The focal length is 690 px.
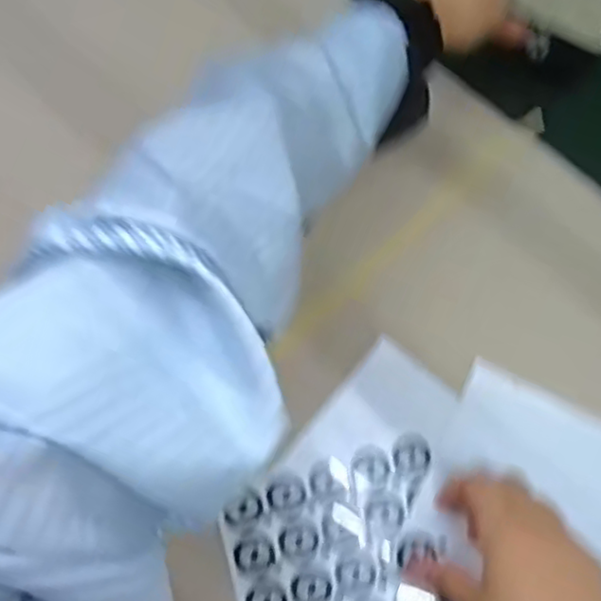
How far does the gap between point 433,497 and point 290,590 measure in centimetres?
9.1

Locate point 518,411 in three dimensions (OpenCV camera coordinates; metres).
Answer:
(0.128, 0.066, 0.390)

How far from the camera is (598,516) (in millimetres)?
369

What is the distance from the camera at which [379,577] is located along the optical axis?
353 mm

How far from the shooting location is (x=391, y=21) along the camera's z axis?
1.194 feet

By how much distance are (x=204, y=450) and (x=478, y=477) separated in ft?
0.603

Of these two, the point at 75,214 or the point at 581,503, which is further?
the point at 581,503

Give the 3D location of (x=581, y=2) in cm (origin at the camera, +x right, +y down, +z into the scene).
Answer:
(19.3, -20.3, 47.1)

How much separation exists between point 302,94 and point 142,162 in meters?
0.085

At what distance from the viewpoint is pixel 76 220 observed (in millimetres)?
237

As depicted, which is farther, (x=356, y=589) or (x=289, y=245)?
(x=356, y=589)

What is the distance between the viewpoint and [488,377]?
39.4 cm

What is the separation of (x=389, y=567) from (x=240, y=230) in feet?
0.667

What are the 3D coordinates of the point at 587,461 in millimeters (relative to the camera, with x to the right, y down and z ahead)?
(167, 94, 380)

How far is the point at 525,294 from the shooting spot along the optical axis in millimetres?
447

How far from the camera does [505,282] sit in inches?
17.65

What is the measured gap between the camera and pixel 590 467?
0.379m

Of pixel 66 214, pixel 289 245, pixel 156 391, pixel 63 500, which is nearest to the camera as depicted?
pixel 63 500

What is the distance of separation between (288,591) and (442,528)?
0.291 feet

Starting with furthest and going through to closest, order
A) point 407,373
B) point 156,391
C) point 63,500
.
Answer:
1. point 407,373
2. point 156,391
3. point 63,500

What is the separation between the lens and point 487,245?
44.8 cm

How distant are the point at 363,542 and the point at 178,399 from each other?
0.193 m

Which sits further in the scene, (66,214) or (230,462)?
(66,214)
